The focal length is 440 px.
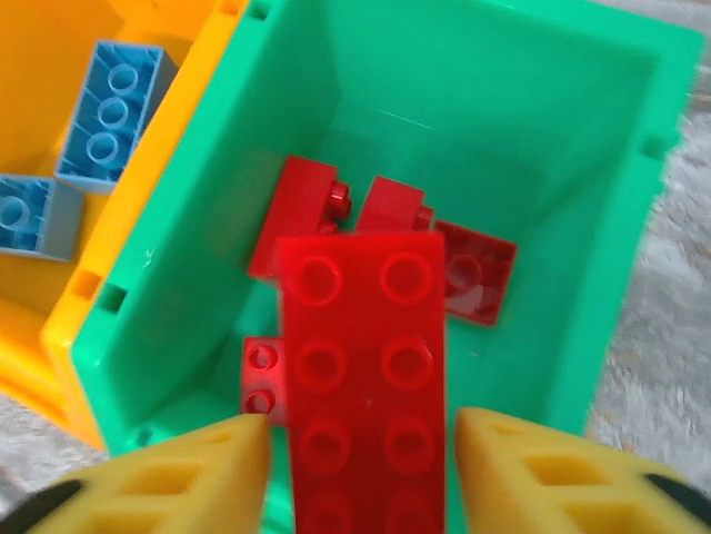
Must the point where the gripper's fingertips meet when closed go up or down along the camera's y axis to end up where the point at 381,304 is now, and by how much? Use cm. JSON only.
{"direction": "up", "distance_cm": 2.9}

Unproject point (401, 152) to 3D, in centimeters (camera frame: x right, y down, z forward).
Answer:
(1.9, -4.9, 18.4)

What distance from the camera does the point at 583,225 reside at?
4.60 inches

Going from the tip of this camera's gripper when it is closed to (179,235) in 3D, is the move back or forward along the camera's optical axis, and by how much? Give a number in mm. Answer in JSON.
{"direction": "forward", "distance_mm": 23}

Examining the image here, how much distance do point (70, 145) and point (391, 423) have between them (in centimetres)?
17.9

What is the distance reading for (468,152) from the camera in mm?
180

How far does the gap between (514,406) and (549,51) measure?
10.0 cm

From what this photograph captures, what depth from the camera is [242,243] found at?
15.6 cm

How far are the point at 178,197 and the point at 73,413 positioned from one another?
8.2 centimetres

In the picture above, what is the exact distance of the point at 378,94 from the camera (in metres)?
0.174

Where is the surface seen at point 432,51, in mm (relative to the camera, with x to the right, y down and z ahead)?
(25, -71, 141)

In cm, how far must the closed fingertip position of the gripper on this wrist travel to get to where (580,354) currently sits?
5.3

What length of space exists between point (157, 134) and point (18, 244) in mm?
104

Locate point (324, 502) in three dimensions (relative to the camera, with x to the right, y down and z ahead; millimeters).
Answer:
(-6, 42, 77)

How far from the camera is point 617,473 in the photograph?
0.063m

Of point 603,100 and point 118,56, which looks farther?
point 118,56

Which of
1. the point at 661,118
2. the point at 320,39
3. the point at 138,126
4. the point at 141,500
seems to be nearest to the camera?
the point at 141,500

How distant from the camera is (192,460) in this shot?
7.0 centimetres

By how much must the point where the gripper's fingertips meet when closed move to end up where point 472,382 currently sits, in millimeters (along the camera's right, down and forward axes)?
(43, 8, 71)

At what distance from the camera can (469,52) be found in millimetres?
136

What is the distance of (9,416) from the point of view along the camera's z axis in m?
0.188

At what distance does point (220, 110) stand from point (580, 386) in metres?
0.115

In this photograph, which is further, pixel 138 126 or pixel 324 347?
pixel 138 126

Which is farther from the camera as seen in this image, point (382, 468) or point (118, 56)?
point (118, 56)

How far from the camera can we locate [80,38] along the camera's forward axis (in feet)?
0.644

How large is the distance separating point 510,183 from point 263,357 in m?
0.120

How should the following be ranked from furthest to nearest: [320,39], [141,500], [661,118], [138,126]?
[138,126]
[320,39]
[661,118]
[141,500]
